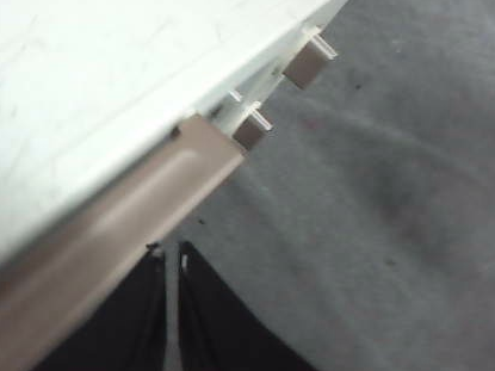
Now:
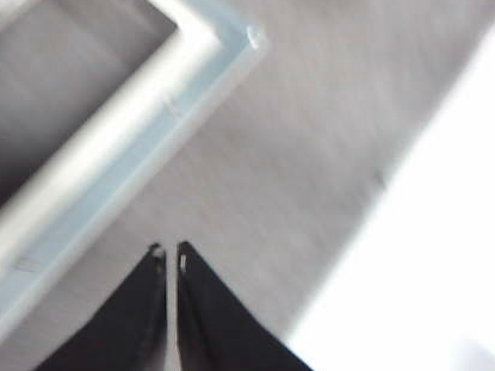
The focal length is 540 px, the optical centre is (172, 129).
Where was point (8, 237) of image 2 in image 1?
out of view
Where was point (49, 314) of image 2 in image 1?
out of view
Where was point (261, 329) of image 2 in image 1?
on the gripper
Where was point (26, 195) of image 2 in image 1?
out of view
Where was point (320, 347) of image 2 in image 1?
out of view
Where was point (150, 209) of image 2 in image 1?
out of view
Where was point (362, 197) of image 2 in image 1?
out of view
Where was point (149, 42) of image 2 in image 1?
hidden
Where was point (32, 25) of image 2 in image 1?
hidden
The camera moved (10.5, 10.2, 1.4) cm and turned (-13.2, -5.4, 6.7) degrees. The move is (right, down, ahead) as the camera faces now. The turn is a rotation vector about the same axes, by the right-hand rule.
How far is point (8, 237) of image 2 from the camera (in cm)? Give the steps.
Same point in image 1: out of view, so can't triangulate
Estimated depth ≈ 27.4 cm
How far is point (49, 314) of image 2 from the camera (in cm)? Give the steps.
Same point in image 1: out of view, so can't triangulate
Estimated depth ≈ 30.1 cm
